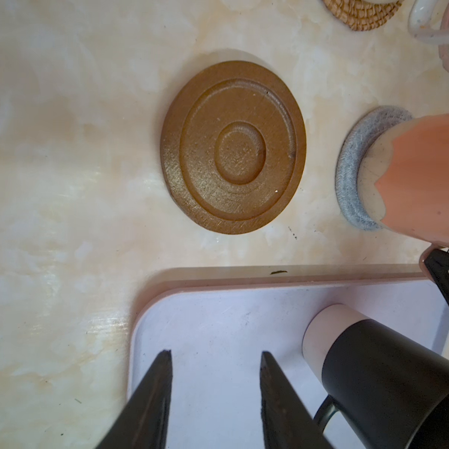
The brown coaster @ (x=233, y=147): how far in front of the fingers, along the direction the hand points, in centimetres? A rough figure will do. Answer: approximately 12 cm
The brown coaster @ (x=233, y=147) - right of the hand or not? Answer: yes
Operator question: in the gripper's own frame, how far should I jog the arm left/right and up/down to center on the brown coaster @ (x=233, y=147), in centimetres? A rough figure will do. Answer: right by 1 cm, then up by 5 cm
